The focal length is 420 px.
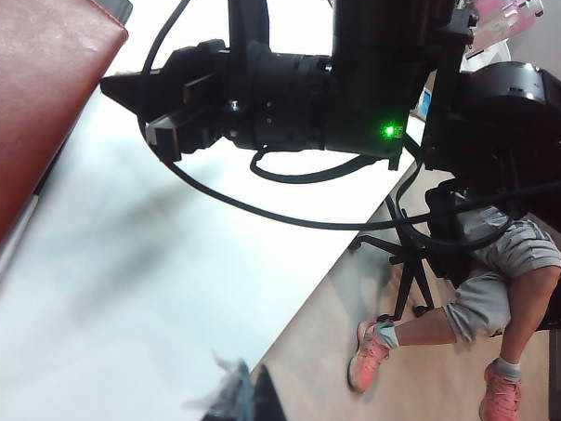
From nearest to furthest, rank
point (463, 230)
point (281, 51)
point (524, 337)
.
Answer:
point (281, 51), point (524, 337), point (463, 230)

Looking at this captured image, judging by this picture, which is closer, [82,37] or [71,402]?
[71,402]

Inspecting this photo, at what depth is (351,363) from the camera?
1.666 meters

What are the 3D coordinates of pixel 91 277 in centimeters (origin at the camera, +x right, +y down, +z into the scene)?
(-12.7, 4.5, 28.9)

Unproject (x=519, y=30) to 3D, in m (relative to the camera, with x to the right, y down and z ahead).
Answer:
(0.667, -0.503, 1.164)

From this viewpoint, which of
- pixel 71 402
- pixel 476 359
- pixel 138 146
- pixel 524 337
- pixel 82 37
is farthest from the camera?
pixel 476 359

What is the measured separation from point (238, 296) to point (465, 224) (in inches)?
58.45

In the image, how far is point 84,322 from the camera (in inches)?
10.94

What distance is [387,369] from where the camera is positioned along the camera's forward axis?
1.874m

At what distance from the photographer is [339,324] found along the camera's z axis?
1.716 meters

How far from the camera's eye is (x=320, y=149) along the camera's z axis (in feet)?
0.826

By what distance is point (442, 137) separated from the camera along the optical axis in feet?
0.703

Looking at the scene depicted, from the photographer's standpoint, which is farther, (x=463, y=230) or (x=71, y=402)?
(x=463, y=230)

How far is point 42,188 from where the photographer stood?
0.906ft

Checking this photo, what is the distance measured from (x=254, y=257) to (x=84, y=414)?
0.625 feet

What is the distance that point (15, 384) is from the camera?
0.790ft

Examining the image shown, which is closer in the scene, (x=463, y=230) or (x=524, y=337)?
(x=524, y=337)

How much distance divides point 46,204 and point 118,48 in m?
0.121

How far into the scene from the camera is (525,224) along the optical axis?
1.485 meters

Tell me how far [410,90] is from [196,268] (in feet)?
0.734

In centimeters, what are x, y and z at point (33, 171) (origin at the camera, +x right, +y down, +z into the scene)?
(-13.6, -2.2, 23.8)

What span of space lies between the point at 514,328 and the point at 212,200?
1.425 meters

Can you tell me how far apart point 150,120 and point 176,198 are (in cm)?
9.9
